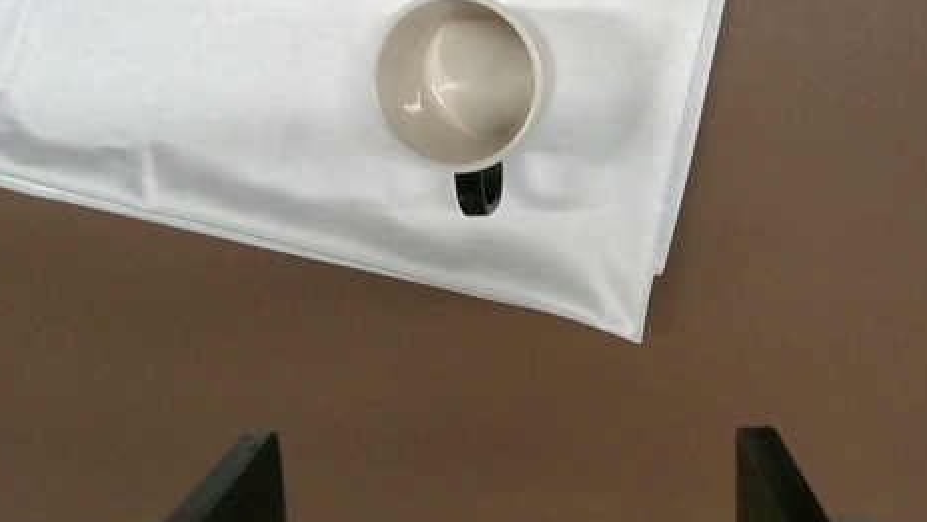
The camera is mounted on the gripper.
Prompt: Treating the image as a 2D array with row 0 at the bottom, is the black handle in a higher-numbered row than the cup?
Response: No.

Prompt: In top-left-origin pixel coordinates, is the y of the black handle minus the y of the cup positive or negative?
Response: Positive.

